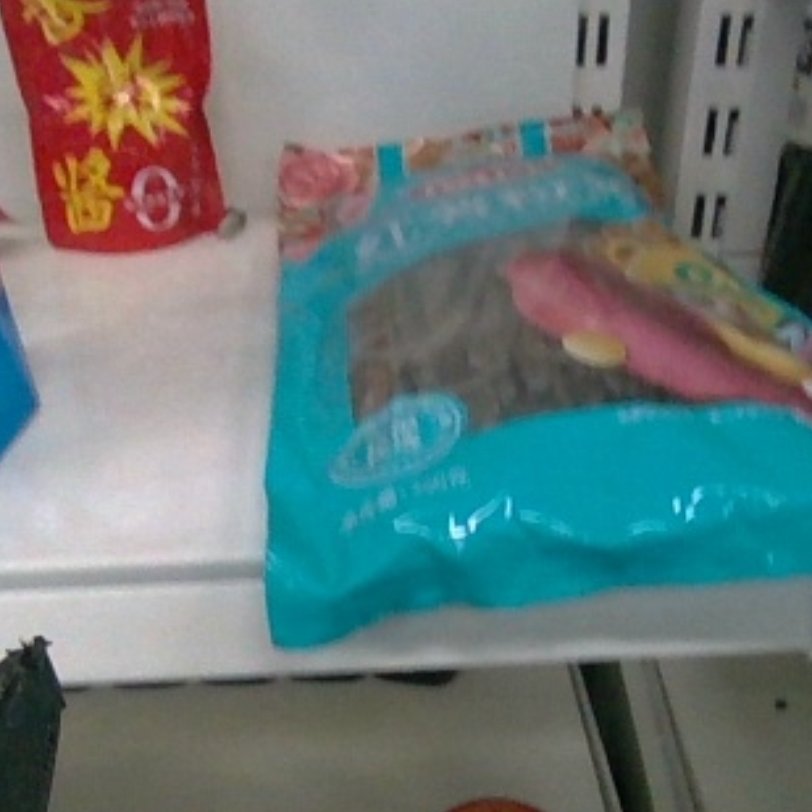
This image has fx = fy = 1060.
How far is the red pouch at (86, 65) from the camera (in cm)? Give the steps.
Real size ≈ 9.3 cm
Edges: (18, 81), (208, 39)
Apparent size = √((208 − 18)² + (81 − 39)²) = 195 px
Depth = focal length × real size / apparent size = 1060 × 9.3 / 195 = 50.6 cm
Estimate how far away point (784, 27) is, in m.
0.56
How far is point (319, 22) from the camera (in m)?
0.55
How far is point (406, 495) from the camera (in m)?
0.28
